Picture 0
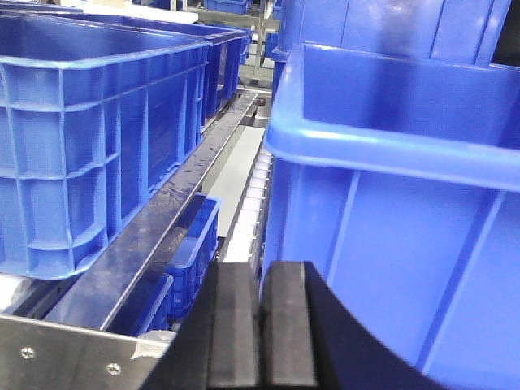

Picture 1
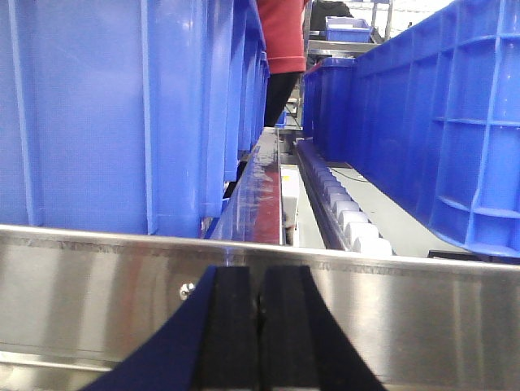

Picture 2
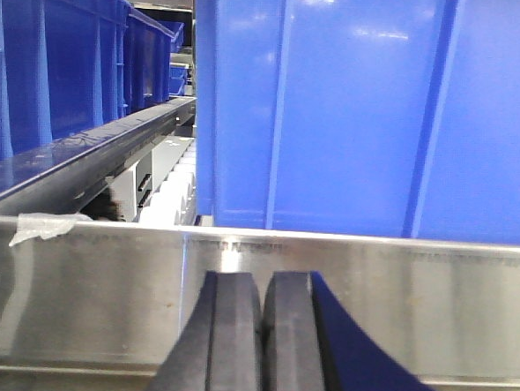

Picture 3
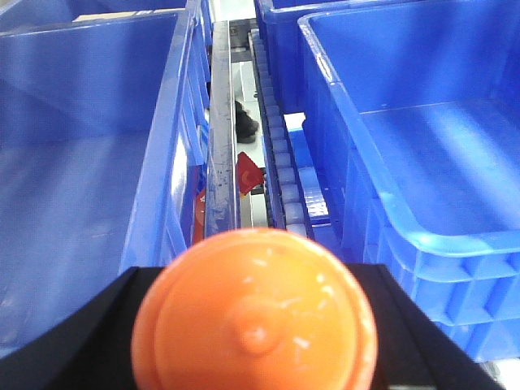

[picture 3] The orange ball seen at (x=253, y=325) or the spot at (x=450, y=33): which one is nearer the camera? The orange ball seen at (x=253, y=325).
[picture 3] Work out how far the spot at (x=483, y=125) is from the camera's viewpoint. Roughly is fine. 0.59 m or so.
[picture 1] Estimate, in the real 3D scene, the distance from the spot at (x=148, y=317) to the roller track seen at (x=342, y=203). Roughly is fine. Straight line: 0.29 m.
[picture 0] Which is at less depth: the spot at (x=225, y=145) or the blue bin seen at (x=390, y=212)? The blue bin seen at (x=390, y=212) sits closer.
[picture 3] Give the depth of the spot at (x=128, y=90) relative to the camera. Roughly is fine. About 0.59 m.
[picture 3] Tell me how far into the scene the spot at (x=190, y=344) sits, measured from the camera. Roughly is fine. 0.08 m from the camera.
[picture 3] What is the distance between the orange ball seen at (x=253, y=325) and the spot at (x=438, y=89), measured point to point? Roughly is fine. Looks like 0.64 m.
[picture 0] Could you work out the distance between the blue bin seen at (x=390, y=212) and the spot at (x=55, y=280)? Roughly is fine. I'd say 0.26 m.
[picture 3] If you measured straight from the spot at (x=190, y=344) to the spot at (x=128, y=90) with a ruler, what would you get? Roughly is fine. Looks like 0.56 m.
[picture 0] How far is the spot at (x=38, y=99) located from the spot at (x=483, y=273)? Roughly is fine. Estimated: 0.28 m.
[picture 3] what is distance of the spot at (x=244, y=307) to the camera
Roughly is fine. The depth is 0.08 m.
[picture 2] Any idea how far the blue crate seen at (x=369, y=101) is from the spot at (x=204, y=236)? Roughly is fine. ~0.10 m
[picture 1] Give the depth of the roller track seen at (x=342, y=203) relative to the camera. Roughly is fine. Around 0.45 m.
